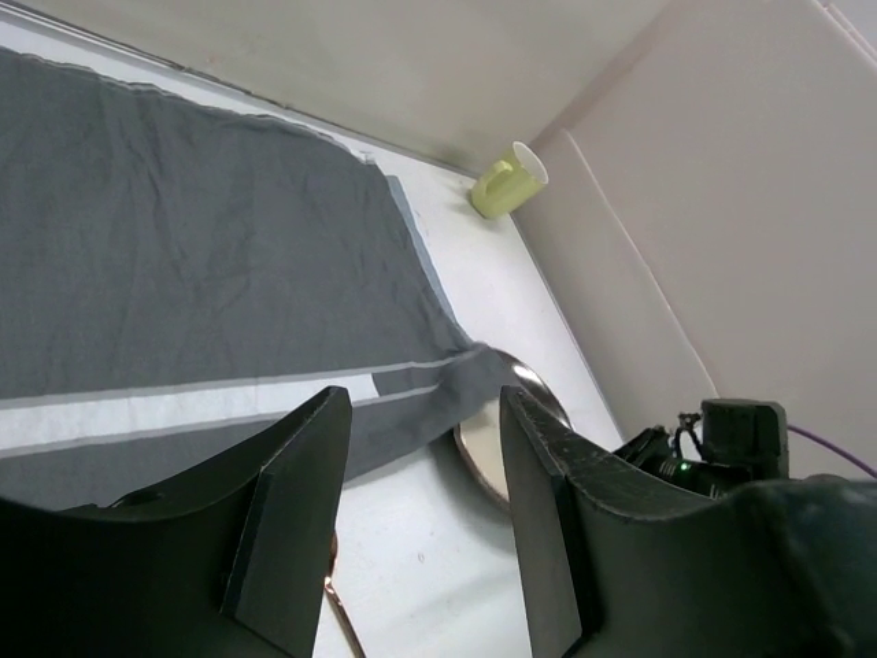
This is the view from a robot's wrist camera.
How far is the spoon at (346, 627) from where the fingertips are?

32.8 centimeters

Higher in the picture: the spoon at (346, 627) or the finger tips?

the finger tips

